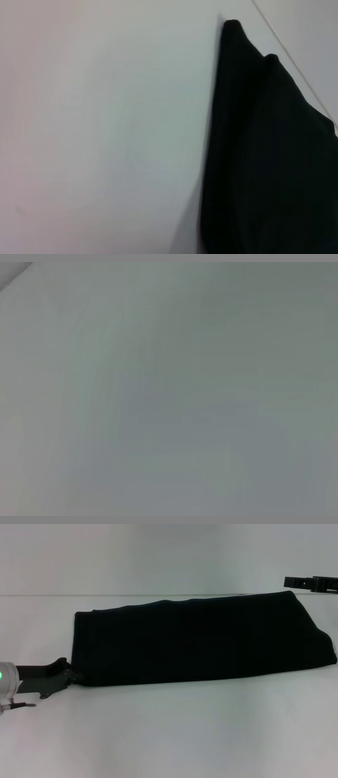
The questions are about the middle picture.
How far is it from point (114, 335) over to point (310, 495) in centimetres? 40.3 centimeters.
Could you check which is nearer to the camera, point (41, 508) or point (74, 413)? Point (41, 508).
Is point (296, 475) more remote from the camera than point (114, 335)? Answer yes or no. No.
Tell me if point (238, 337) is beyond 140 centimeters from the camera. Answer yes or no. No.
From the camera's point of view, is point (310, 495) more than 27 centimeters away? Answer yes or no. Yes.
What's the spatial distance between point (56, 338) and point (41, 508) in centimetres? 33.6 centimeters.
How far is point (56, 338) from me, looking through this camera in centimetres? 84.7 centimeters.
How distant is point (296, 475) from point (238, 337) in centimetres? 22.9 centimeters.
